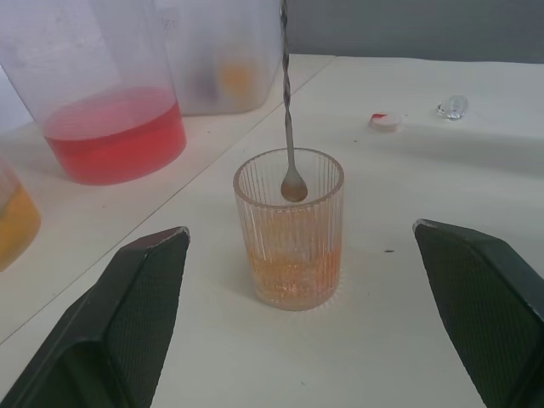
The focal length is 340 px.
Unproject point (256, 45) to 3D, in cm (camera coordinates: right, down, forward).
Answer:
(-2.1, -21.9, 46.7)

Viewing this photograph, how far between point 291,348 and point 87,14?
1.122 ft

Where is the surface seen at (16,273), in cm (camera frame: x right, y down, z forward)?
(-23.8, 6.7, 30.8)

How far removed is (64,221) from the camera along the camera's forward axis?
367mm

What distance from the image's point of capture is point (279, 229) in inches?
7.63

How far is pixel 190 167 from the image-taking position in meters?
0.421

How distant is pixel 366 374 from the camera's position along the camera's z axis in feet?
0.648

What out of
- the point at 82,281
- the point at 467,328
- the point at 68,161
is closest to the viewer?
the point at 467,328

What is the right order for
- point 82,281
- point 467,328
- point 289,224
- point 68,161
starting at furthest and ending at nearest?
point 68,161
point 82,281
point 289,224
point 467,328

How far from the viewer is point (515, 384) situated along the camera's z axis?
62 mm

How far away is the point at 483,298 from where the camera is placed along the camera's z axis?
7.0 cm

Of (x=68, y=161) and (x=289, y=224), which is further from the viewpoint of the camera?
(x=68, y=161)

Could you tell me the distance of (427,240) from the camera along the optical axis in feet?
0.304

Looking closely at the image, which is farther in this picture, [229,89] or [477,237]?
[229,89]

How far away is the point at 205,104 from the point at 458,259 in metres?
0.480

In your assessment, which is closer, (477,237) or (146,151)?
(477,237)

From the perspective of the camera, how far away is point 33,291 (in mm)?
288

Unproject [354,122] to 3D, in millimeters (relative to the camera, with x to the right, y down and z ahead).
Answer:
(114, -109, 457)

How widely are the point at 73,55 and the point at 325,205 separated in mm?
295

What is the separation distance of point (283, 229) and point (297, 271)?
3.6 centimetres

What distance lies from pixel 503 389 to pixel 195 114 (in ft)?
1.694

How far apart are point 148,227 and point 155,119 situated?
134 millimetres

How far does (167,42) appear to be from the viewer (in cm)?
44.9
